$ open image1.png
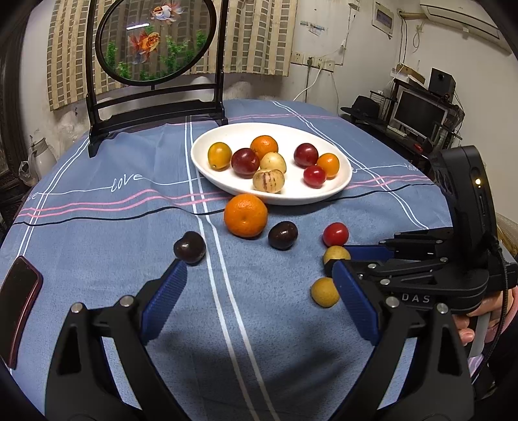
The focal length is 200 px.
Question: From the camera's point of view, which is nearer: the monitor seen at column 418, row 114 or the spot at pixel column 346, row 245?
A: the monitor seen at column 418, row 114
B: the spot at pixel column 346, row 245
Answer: B

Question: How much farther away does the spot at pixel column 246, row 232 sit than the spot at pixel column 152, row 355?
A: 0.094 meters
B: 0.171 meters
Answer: A

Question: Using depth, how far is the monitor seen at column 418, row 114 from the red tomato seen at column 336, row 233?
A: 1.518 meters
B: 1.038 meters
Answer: A

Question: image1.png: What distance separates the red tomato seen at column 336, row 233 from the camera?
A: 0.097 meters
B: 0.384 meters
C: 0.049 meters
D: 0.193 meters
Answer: D

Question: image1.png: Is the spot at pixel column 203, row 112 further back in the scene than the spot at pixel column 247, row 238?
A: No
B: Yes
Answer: B

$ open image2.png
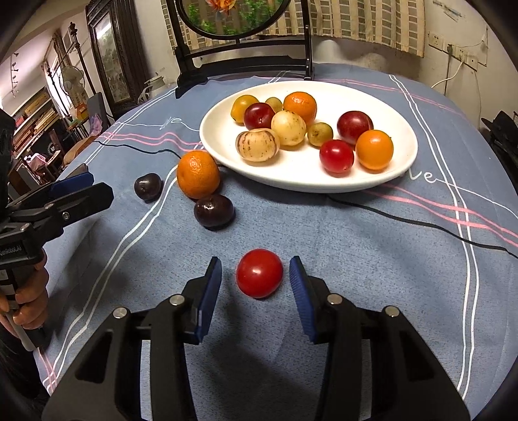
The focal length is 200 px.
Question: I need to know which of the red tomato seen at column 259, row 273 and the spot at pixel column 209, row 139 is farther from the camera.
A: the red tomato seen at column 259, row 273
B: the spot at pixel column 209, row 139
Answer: B

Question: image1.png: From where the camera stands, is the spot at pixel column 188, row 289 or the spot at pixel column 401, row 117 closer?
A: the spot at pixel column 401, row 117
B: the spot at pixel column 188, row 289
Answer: B

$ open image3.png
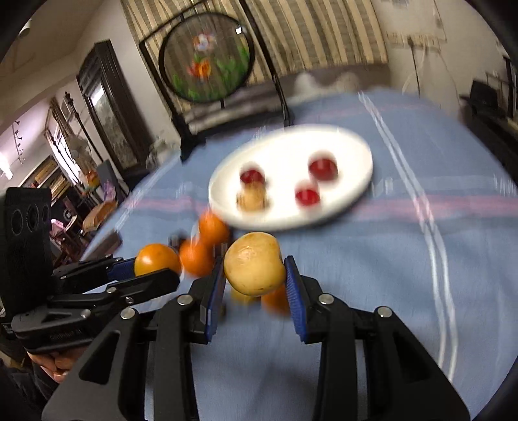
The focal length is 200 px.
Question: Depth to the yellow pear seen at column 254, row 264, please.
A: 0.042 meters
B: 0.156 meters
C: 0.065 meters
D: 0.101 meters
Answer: D

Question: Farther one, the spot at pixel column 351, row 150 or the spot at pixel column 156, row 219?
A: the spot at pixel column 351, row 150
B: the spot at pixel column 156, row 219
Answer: B

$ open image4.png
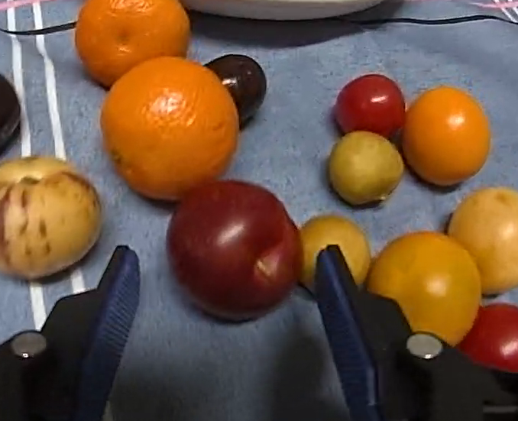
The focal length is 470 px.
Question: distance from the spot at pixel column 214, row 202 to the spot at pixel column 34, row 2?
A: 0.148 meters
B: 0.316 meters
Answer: A

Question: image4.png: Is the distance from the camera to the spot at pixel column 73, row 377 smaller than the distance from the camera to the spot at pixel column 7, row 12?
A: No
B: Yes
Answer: B

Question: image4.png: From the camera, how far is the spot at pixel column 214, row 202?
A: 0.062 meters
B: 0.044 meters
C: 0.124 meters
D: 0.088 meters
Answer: C

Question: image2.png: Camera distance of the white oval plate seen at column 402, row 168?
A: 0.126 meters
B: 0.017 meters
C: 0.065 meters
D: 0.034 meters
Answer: A

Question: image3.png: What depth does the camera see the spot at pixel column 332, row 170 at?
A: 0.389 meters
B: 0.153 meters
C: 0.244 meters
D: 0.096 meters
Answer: C

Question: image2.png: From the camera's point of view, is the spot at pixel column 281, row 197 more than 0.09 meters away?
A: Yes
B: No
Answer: A

